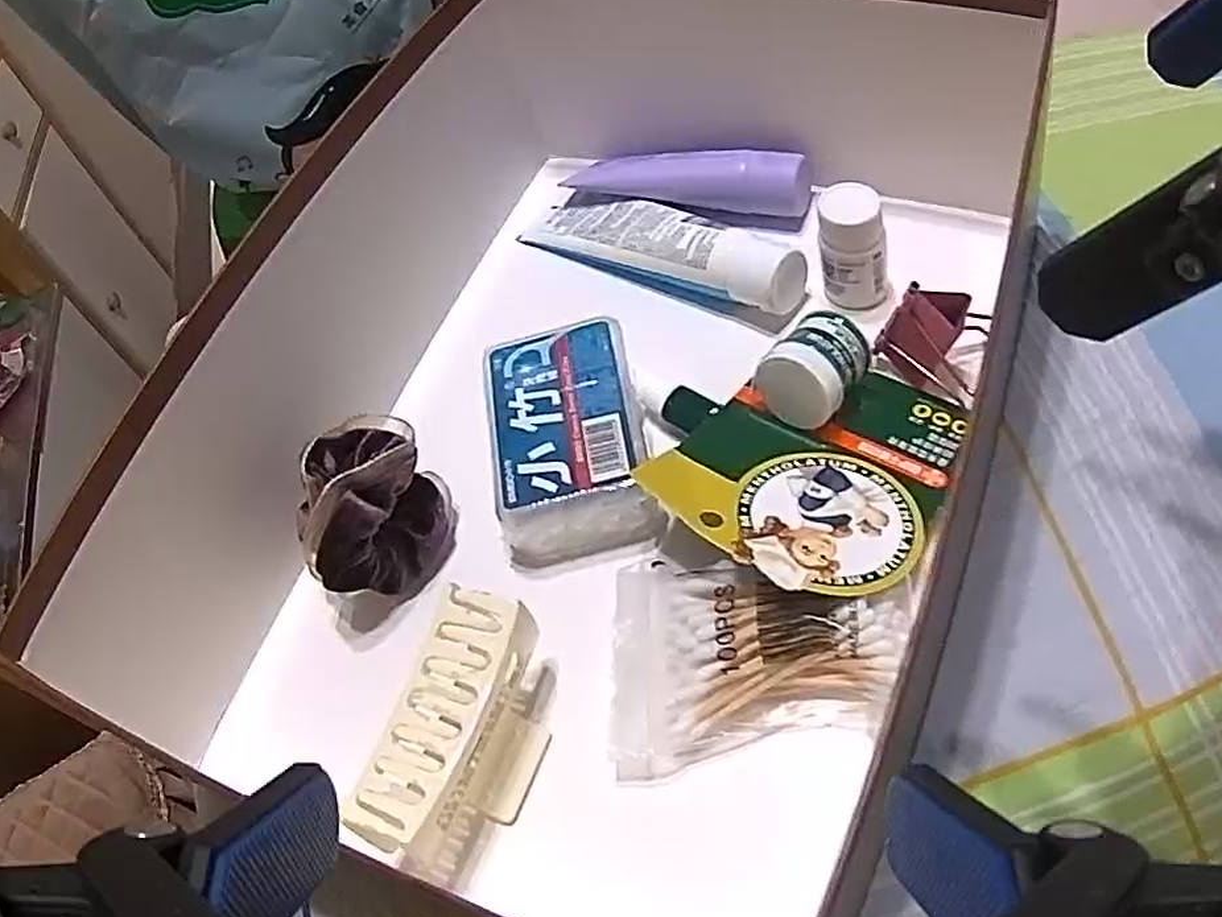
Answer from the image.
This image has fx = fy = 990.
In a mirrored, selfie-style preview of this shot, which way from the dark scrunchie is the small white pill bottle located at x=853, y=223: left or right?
Left.
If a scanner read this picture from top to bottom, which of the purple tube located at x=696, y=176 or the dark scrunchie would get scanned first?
The purple tube.
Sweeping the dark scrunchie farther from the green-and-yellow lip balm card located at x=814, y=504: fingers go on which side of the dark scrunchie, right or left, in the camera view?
Right.
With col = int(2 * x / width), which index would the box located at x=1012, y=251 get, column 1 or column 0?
Column 1.
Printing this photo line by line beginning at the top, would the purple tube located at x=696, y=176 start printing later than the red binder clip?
No.
